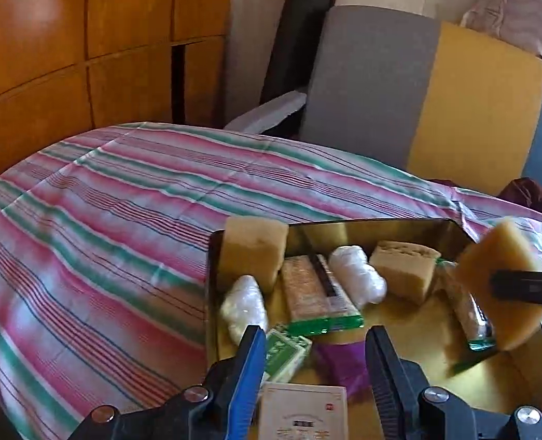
The straight-line distance between the surface at (355,431) and the purple packet at (341,362) is 56 millimeters.
The estimated depth of the purple packet at (341,362) from the camera is 214 millimeters.
As far as I can tell, the surface at (206,149) is 570 millimeters from the camera.
The straight-line distance between the surface at (359,190) and the surface at (206,149) is 285 millimeters.
The estimated distance from the surface at (418,330) to the surface at (174,18) is 1190 millimeters.
